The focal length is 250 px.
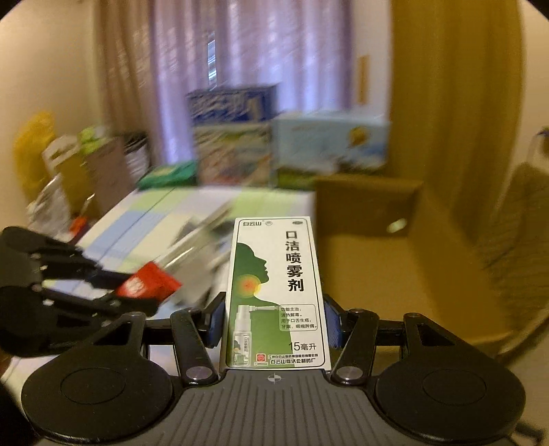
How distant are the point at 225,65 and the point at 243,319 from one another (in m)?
1.608

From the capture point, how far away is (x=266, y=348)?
10.6 centimetres

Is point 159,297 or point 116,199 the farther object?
point 116,199

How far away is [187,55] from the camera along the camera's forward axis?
1.252m

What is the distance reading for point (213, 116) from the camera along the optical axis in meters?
0.589

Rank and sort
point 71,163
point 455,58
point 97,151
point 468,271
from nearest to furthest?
point 468,271, point 455,58, point 71,163, point 97,151

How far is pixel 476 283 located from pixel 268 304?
0.271 metres

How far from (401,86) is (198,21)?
4.350 ft

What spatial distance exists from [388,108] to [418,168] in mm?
209

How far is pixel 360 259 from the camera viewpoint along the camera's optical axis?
45.2 centimetres

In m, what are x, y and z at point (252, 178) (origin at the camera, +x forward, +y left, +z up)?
(0.679, 0.056, 0.156)

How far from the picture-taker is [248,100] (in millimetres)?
553

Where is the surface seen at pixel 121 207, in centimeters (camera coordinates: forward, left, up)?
(65.5, 44.0, 8.7)

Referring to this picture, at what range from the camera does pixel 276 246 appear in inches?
5.91

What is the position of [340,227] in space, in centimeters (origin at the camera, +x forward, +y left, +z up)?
(49.7, -13.4, 1.9)

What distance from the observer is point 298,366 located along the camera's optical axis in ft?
0.327

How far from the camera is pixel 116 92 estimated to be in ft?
4.805

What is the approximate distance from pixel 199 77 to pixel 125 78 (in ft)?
2.117

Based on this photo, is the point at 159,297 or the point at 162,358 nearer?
the point at 159,297

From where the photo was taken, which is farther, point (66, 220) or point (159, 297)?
point (66, 220)

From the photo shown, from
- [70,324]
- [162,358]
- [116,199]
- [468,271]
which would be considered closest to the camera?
[70,324]

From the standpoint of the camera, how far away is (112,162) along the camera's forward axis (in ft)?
3.978

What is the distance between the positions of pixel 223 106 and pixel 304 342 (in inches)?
23.92
